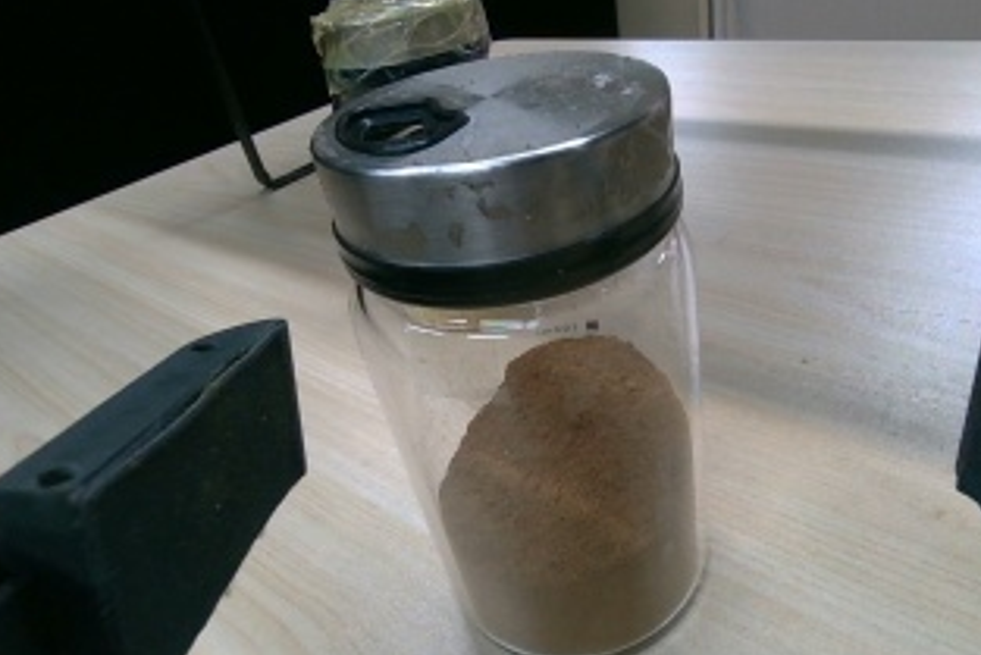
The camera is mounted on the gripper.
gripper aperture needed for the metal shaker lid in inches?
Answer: Roughly 1.9 inches.
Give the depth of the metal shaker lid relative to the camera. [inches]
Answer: Roughly 3.3 inches.
